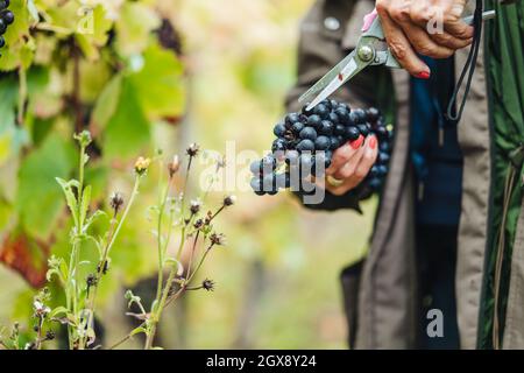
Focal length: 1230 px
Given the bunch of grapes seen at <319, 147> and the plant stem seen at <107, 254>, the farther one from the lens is the plant stem.
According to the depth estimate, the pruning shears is 1055 mm from the camera.
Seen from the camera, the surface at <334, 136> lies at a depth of 1107 mm.
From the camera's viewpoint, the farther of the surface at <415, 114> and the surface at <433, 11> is the surface at <415, 114>.
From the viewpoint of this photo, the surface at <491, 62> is 1192 mm away.
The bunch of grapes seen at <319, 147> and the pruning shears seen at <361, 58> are 85 mm apart.
